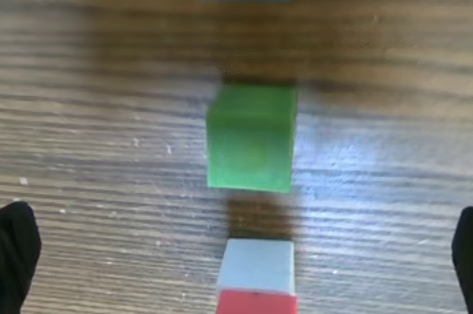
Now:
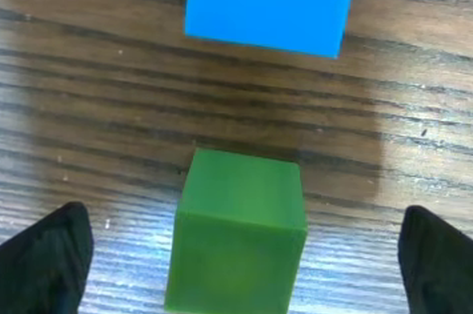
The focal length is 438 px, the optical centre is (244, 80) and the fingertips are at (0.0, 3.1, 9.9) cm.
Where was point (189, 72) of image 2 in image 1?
[212, 31]
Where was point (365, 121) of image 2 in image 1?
[338, 52]
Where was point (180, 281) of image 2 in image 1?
[215, 161]
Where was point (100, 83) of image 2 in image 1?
[154, 46]
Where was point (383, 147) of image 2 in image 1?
[355, 69]
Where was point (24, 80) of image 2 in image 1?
[106, 51]
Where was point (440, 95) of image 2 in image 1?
[390, 25]
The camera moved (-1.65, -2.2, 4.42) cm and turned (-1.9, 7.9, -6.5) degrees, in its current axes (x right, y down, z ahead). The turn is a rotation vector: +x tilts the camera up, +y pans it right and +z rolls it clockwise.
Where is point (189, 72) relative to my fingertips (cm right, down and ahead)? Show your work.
Same point in image 1: (212, 31)
Lens distortion: small
With the camera's turn undone = (212, 31) rotated by (1.9, -7.9, 6.5) degrees = (157, 8)
Disparity in y = 8 − 72 = -64 px
Pixels from centre = 8 − 80 = -72 px
Depth = (focal length × move down − pixels from centre × move ahead) ÷ disparity = (438 × (-2.2) − (-72) × 4.42) ÷ (-64) = (-963.6 − (-318.24)) ÷ (-64) = -645.36 ÷ (-64) = 10.1 cm
Right of the camera = (x − centre x) × depth ÷ focal length = (189 − 244) × 10.1 ÷ 438 = -1.3 cm
Down from the camera = (y − centre y) × depth ÷ focal length = (72 − 80) × 10.1 ÷ 438 = -0.2 cm
From the fingertips = (right, down, depth) − fingertips = (-1.3, -0.2, 10.1) − (0.0, 3.1, 9.9) = (-1.3, -3.3, 0.2) cm
Would closing now pinch that exact spot? no
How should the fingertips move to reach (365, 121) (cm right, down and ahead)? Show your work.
Same point in image 1: (338, 52)
Lens distortion: small
With the camera's turn undone = (338, 52) rotated by (1.9, -7.9, 6.5) degrees = (280, 45)
Disparity in x = 280 − 365 = -85 px
Pixels from centre = 280 − 244 = 36 px
Depth = (focal length × move right − pixels from centre × move ahead) ÷ disparity = (438 × (-1.65) − 36 × 4.42) ÷ (-85) = (-722.7 − 159.12) ÷ (-85) = -881.82 ÷ (-85) = 10.4 cm
Right of the camera = (x − centre x) × depth ÷ focal length = (365 − 244) × 10.4 ÷ 438 = 2.9 cm
Down from the camera = (y − centre y) × depth ÷ focal length = (121 − 80) × 10.4 ÷ 438 = 1.0 cm
From the fingertips = (right, down, depth) − fingertips = (2.9, 1.0, 10.4) − (0.0, 3.1, 9.9) = (2.9, -2.1, 0.5) cm
Would closing now pinch that exact spot? maybe
